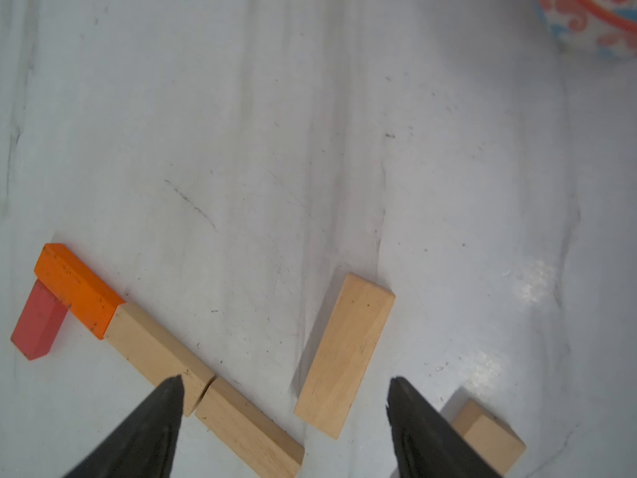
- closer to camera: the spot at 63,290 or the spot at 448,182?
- The spot at 448,182.
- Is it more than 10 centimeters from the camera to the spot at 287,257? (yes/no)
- yes
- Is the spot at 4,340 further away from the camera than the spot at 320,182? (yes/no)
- yes
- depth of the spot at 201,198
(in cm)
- 19.2 centimeters.
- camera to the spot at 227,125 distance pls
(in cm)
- Looks like 19.0 centimeters.
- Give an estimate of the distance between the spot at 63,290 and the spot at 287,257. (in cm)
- I get 18.8 centimeters.
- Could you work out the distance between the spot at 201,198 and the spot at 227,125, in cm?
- About 5.4 centimeters, straight-line.
